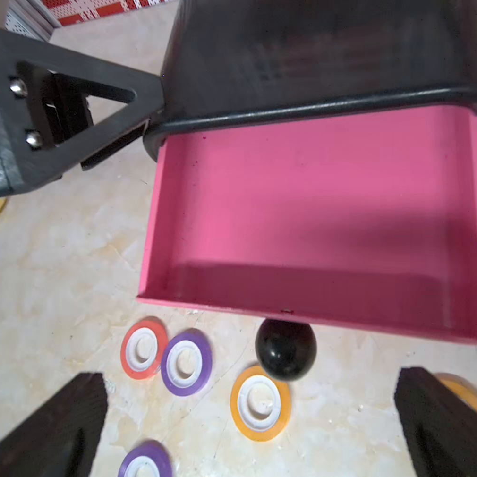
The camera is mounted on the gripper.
Q: A tool is carried from the black knob at (286, 340) straight over to the purple tape roll at (191, 342). Does it head right or left in the picture?
A: left
Q: If an editor dragged the two together until they overlapped, respecting occlusion by depth, which of the black knob at (286, 340) or the orange tape roll at (258, 424) would get covered?
A: the orange tape roll
Q: Picture a shutter sliding up over the image from the bottom. Which gets covered first: the purple tape roll at (191, 342) or the orange tape roll at (258, 424)?
A: the orange tape roll
Q: If the photo were read like a map with north at the top, which of the orange tape roll at (258, 424) or the purple tape roll at (191, 342) would be further north?
A: the purple tape roll
Q: Looking through the camera, which side of the black knob at (286, 340) does the purple tape roll at (191, 342) not sit on, left or right?
A: right
Q: If the arm drove the camera straight at either of the purple tape roll at (191, 342) or the black knob at (286, 340) at the same speed, which would leave more time to stop before impact?
A: the purple tape roll
